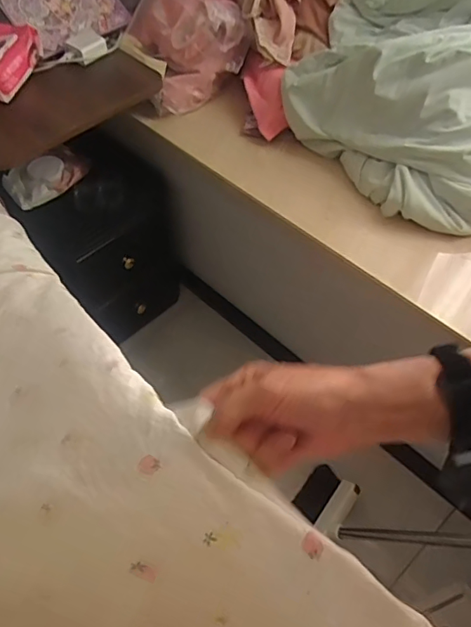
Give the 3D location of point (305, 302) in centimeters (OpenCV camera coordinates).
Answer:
(13.4, -1.6, 99.5)

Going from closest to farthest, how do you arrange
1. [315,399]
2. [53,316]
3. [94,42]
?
1. [315,399]
2. [53,316]
3. [94,42]

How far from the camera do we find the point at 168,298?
134.0 centimetres

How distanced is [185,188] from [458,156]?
0.536 m

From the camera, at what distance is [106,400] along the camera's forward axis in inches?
17.19

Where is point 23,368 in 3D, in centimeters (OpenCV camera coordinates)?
(-23.7, 6.4, 55.7)

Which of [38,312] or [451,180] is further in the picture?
[451,180]

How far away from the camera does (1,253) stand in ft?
2.508

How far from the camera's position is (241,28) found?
100.5cm

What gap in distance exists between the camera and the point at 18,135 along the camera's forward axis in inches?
32.88

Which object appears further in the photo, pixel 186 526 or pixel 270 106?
pixel 270 106

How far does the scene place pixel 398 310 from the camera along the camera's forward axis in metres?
0.794

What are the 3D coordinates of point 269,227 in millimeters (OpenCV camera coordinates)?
(59, -148, 929)

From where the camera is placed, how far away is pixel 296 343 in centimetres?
114.3

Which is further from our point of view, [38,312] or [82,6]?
[82,6]

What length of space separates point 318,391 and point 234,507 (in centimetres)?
10.2

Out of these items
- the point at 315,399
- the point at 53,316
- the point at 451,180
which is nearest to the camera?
the point at 315,399

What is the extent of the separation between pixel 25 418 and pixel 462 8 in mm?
941

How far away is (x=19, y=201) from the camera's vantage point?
3.591 feet

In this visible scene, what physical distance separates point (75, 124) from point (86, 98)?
0.058 meters

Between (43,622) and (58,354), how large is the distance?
10.19 inches

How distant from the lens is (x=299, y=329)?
108.3 centimetres

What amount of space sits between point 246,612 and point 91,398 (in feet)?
0.725
